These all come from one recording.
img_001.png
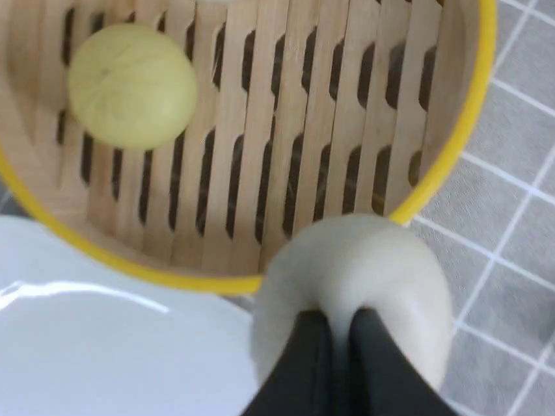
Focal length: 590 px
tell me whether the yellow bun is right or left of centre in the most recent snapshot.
Left
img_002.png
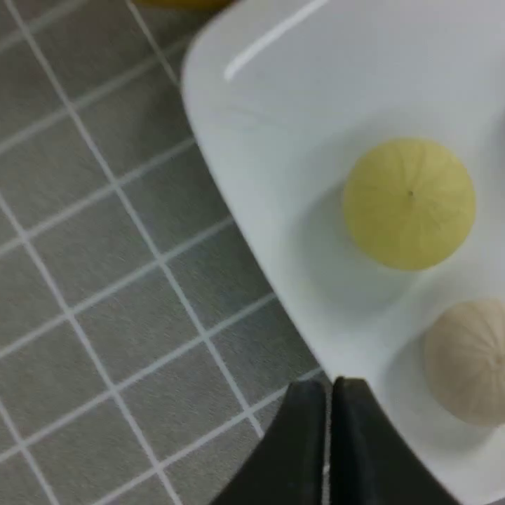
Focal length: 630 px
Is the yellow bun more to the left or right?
Right
